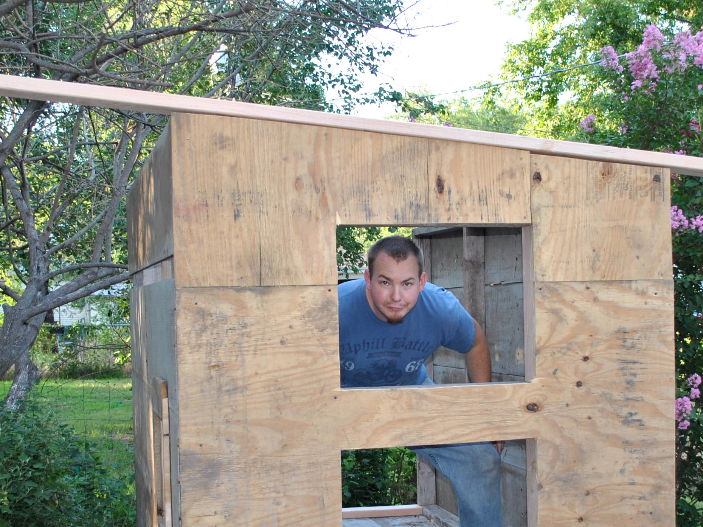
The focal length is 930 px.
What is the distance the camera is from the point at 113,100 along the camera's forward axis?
2910 mm

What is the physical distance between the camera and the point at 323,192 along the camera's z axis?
3137 mm

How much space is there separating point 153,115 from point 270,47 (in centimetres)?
100

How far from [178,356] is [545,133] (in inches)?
801

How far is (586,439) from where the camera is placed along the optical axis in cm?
336

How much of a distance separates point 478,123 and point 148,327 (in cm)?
4834

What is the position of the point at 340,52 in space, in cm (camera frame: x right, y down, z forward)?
(-9, -190, 852)

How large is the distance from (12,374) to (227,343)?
12.4m

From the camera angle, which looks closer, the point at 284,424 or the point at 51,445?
the point at 284,424

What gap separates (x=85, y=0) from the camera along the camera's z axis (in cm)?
472

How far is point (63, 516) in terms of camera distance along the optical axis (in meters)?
4.78

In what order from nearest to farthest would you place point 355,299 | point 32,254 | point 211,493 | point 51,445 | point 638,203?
point 211,493
point 638,203
point 355,299
point 51,445
point 32,254

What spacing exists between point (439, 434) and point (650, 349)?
0.91 meters

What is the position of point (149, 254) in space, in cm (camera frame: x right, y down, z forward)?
(-85, -3, 396)

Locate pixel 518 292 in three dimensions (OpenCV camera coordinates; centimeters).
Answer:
(77, 14, 430)

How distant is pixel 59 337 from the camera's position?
19.5 m

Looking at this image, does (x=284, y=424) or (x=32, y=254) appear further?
(x=32, y=254)

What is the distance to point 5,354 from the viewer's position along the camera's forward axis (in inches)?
234

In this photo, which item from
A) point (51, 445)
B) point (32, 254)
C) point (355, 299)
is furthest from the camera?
point (32, 254)

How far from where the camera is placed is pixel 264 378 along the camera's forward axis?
305 centimetres

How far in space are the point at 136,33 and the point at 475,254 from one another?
2200 millimetres

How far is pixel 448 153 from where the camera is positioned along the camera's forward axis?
3.27 m

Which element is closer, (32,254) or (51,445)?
(51,445)
